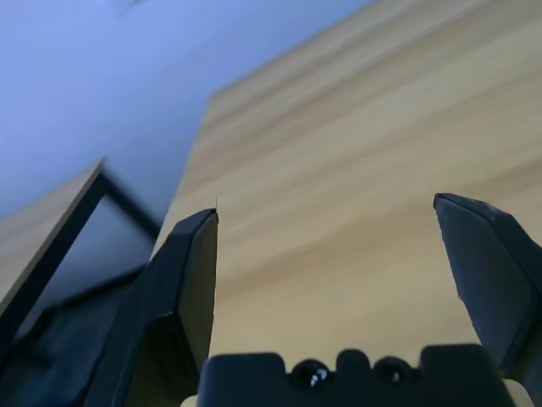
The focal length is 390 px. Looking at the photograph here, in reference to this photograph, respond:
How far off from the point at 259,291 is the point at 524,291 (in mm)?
321

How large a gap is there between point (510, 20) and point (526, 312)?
576 millimetres

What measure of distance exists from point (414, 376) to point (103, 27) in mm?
1320

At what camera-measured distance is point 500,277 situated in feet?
0.283

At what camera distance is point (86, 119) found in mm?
1361

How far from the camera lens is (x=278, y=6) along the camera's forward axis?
103.1cm

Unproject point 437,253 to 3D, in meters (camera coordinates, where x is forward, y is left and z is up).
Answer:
(0.308, -0.133, -0.039)

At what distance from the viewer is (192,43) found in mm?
1135

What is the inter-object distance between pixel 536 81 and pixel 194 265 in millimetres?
452

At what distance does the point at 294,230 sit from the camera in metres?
0.427

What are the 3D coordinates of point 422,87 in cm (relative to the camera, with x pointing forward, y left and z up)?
(51.0, -20.1, 15.4)

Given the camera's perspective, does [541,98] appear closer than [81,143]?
Yes

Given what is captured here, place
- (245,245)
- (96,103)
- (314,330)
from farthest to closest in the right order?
(96,103), (245,245), (314,330)

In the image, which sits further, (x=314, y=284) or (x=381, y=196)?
(x=381, y=196)

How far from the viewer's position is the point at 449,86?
0.479 m

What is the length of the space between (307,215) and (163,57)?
0.943 meters

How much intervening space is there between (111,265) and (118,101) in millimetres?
988

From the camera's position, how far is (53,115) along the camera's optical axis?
136.5 centimetres

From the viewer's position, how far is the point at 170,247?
0.099 metres

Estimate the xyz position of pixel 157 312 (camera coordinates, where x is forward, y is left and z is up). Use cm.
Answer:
(8.0, 2.3, -2.2)

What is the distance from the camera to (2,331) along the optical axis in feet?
2.165

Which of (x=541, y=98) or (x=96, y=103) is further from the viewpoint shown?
(x=96, y=103)

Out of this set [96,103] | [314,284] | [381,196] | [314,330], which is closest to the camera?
[314,330]
